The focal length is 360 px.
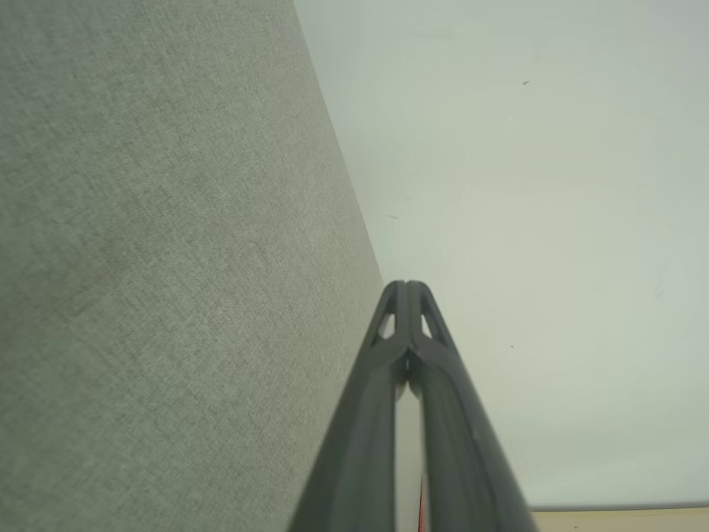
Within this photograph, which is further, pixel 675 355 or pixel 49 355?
pixel 675 355

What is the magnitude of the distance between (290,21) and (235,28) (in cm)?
11.6

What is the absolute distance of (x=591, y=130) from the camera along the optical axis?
517 mm

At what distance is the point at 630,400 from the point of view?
0.69 m

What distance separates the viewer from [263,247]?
22.7 cm

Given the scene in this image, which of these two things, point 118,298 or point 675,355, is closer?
point 118,298

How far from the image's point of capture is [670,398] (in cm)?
66.0

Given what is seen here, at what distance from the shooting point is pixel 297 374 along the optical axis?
24.5 centimetres

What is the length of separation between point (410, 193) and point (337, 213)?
0.31m

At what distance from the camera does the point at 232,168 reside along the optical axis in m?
0.21

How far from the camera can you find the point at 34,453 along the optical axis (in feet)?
0.37

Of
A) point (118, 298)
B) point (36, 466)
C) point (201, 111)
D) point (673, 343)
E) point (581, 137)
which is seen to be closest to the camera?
point (36, 466)

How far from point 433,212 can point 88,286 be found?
572mm

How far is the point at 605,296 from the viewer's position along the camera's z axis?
589mm

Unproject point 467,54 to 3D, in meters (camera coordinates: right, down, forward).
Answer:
(0.163, -0.307, 0.508)

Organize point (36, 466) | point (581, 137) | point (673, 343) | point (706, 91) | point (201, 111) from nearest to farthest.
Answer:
1. point (36, 466)
2. point (201, 111)
3. point (706, 91)
4. point (581, 137)
5. point (673, 343)

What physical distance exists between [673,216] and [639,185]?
0.257 feet

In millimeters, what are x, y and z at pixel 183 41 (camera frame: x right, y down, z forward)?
(-86, -114, 191)

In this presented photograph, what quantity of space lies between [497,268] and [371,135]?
32.4cm

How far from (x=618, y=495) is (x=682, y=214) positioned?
816 mm

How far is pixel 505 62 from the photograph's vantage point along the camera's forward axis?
0.50 meters

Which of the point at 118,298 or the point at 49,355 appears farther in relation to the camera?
the point at 118,298

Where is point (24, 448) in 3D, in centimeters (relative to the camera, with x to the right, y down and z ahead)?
(-10.0, 5.5, 11.1)
